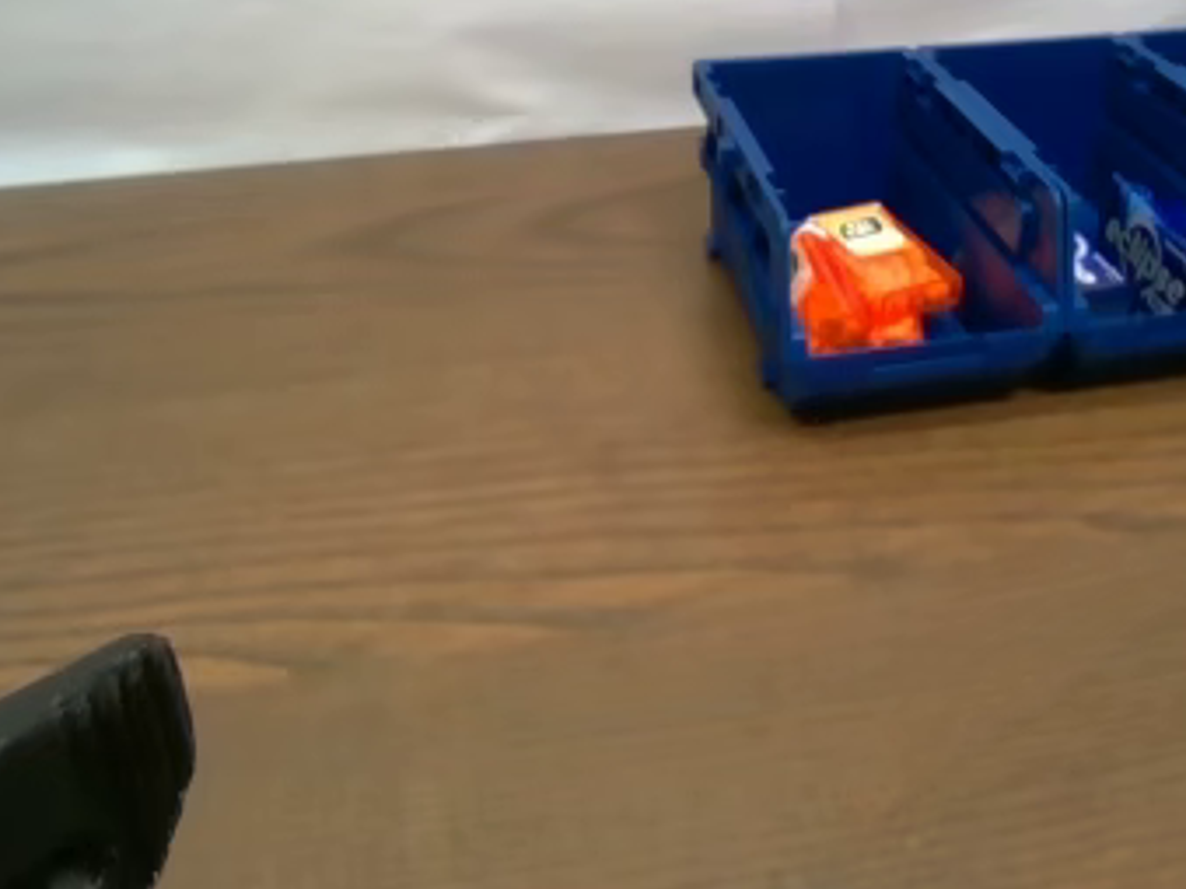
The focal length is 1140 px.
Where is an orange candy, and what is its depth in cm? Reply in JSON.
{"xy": [869, 281], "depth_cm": 40.8}
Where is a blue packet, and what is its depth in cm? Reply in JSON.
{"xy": [1173, 250], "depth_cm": 43.6}
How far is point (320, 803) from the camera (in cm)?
27.8
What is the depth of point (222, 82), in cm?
56.2
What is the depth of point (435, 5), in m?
0.559
